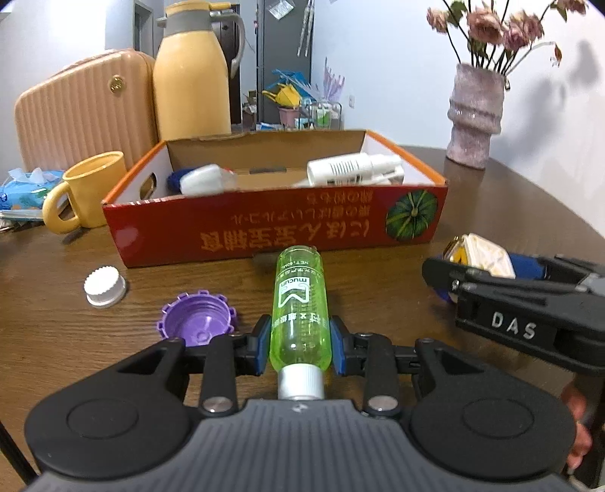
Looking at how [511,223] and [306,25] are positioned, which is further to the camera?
[306,25]

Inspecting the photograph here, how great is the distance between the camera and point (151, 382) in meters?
0.062

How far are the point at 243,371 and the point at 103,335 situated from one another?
157 millimetres

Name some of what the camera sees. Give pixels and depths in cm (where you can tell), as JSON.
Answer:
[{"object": "green clear bottle", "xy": [300, 302]}, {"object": "purple cap", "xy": [197, 320], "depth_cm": 19.0}, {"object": "white cap", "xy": [104, 289], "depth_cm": 19.6}, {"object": "red cardboard box", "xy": [272, 223], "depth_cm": 23.9}, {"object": "yellow mug", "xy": [81, 191], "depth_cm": 26.9}]

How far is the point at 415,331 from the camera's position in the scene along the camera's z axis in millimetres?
195

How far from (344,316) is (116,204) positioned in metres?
0.209

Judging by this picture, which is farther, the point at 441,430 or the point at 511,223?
the point at 511,223

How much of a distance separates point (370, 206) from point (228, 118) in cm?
36.3

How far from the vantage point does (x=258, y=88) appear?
2570 millimetres

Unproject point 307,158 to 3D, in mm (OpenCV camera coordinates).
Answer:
(11, -150, 438)

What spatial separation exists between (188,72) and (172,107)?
66mm

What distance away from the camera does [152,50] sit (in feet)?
9.179

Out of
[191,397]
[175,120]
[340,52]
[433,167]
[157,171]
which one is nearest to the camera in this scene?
[191,397]

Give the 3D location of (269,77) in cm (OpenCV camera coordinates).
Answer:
(-32.3, -178.8, 249.4)

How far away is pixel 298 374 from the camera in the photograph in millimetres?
114

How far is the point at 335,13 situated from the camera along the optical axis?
64.15 inches

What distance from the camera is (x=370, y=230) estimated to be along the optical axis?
263mm

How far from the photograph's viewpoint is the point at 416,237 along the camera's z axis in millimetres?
279
